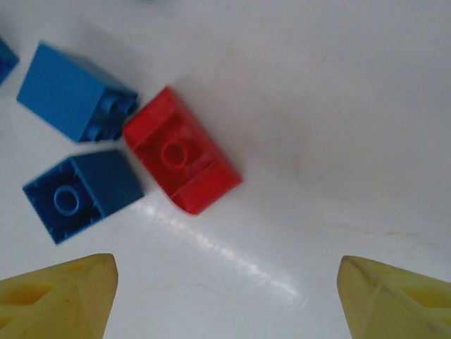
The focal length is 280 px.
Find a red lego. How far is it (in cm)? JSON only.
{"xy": [165, 135], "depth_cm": 13.4}
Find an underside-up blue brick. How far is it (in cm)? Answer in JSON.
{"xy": [88, 186], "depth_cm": 12.2}
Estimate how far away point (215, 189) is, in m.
0.13
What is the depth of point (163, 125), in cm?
13.2
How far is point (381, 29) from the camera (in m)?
0.13
